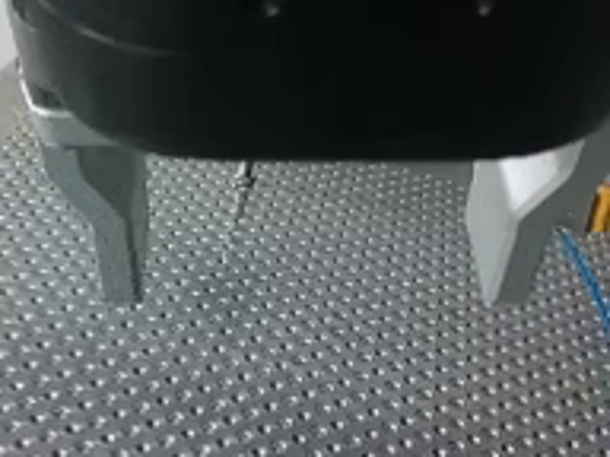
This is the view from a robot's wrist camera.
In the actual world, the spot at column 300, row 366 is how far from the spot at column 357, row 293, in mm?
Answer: Approximately 101mm.
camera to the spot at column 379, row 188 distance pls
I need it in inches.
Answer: About 32.7in from the camera.
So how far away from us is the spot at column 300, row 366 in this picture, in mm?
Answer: 600mm from the camera.
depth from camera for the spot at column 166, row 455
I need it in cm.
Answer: 51.0cm from the camera.
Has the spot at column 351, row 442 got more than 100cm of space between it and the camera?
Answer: Nope.
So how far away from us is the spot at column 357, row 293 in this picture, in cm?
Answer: 68.4cm from the camera.
